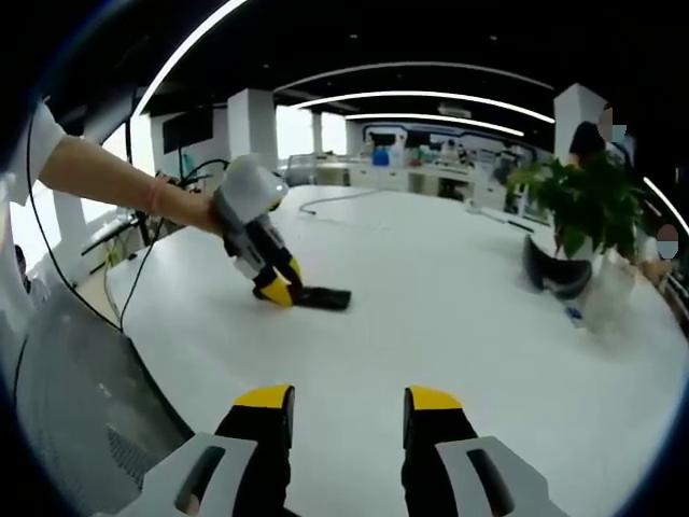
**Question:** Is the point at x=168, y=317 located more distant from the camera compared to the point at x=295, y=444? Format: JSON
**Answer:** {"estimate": true}

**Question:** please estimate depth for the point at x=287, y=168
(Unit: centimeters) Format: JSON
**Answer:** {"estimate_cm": 259.8}

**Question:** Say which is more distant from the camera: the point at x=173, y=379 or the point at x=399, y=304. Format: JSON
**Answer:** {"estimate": "point at x=399, y=304"}

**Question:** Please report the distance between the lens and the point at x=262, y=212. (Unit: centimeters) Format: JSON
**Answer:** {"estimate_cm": 24.3}

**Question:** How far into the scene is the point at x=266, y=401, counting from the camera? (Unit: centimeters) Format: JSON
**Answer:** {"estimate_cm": 8.6}

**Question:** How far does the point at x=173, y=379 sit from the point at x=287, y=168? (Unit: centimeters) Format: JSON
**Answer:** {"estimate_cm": 288.8}

